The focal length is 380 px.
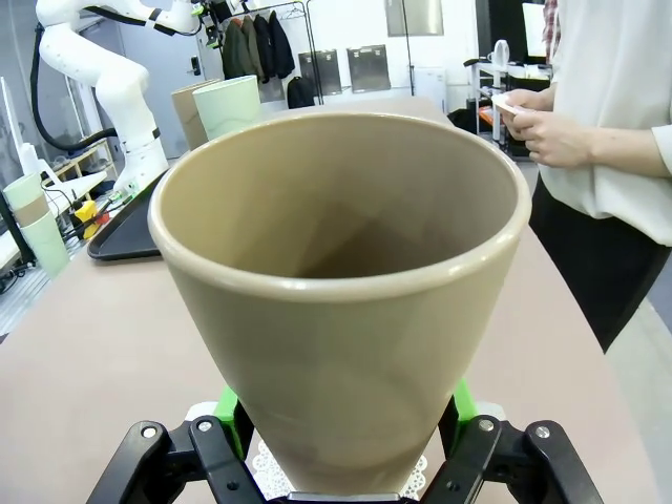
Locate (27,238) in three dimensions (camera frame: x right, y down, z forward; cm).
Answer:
(-65.2, -5.5, 60.8)

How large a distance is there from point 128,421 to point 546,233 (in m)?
0.644

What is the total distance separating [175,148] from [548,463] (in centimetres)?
471.1

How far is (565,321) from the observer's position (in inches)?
9.88

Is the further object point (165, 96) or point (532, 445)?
point (165, 96)

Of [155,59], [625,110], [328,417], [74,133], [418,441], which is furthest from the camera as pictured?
[155,59]

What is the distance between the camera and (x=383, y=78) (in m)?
3.873

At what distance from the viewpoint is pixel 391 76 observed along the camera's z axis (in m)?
3.846

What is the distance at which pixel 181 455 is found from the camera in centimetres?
8.9

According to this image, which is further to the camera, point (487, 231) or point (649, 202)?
point (649, 202)

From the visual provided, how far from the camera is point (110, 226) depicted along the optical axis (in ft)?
1.629

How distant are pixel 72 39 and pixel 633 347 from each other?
2135mm

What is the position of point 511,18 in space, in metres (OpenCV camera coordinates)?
(1.988, -2.814, 3.355)

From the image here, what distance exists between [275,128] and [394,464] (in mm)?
107

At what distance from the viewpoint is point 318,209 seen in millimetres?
124

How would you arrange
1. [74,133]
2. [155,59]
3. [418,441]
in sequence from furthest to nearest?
[155,59]
[74,133]
[418,441]

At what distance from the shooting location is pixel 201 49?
3.440 m

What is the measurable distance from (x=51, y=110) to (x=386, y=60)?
3.517m

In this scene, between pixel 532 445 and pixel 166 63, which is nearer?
pixel 532 445

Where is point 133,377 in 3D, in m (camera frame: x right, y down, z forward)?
(-0.162, 0.090, 0.264)

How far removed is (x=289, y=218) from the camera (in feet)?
0.403

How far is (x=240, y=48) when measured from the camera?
3.447 meters

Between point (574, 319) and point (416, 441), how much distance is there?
0.727 feet
